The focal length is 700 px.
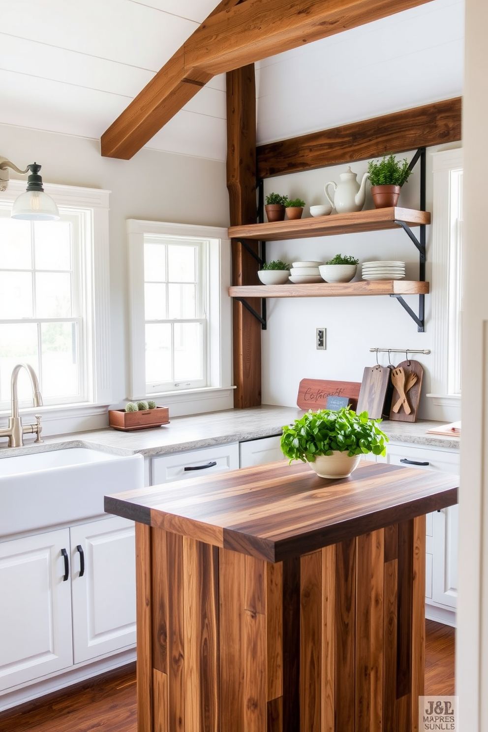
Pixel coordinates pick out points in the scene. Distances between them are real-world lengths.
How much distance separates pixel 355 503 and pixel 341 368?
7.40 ft

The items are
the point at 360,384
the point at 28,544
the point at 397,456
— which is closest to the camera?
the point at 28,544

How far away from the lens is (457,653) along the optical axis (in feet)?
2.67

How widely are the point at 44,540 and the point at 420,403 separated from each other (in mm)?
2111

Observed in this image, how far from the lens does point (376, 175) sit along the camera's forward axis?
3.66 metres

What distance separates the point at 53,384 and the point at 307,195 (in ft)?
6.19

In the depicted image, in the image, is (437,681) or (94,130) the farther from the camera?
(94,130)

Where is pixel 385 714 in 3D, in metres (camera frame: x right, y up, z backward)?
(0.43, -1.06, -2.12)

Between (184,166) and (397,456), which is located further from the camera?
(184,166)

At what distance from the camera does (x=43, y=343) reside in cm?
364

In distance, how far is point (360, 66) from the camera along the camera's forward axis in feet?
12.6

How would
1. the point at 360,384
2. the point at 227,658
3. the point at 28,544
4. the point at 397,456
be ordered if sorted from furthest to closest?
the point at 360,384 > the point at 397,456 > the point at 28,544 > the point at 227,658

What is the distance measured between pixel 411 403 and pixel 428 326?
424mm

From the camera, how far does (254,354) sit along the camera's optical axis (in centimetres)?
458

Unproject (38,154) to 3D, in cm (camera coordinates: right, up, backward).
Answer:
(-102, 105, -347)

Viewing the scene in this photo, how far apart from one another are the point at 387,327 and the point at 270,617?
2466 millimetres

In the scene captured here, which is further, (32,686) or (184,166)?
(184,166)

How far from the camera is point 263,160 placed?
442cm

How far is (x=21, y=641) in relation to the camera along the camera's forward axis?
107 inches

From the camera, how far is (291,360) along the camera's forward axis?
4.46m

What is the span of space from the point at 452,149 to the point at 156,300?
1.85 m

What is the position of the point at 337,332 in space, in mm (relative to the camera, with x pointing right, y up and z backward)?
(563, 201, -4184)

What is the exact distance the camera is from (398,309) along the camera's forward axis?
388 cm
